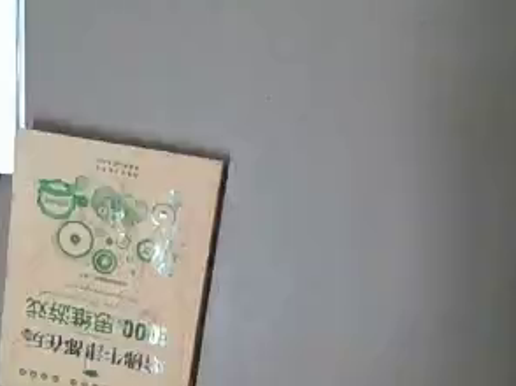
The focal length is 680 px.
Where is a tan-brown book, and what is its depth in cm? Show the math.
Position in the image: (113, 221)
Endpoints: (7, 262), (204, 290)
Apparent size = sqrt((204 - 7)^2 + (290 - 262)^2) = 199 px
True size ≈ 17.3 cm
Depth = focal length * true size / apparent size = 680 * 17.3 / 199 = 59.1 cm
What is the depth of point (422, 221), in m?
0.558
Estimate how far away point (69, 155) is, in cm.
55.9
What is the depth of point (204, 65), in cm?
54.6
